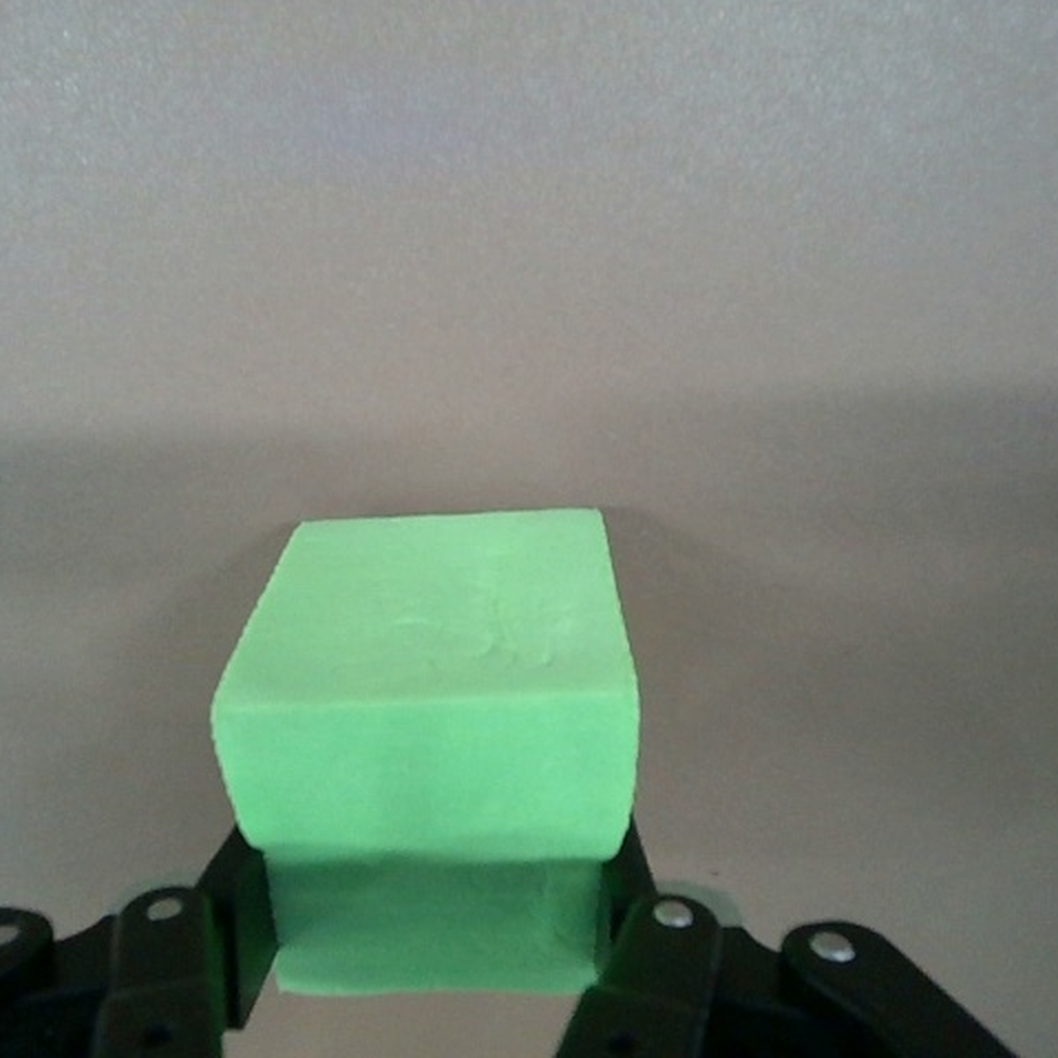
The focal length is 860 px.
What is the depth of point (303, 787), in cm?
11.8
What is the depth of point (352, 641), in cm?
12.4
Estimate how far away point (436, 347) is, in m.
0.163
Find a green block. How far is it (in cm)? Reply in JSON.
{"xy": [427, 716], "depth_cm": 11.2}
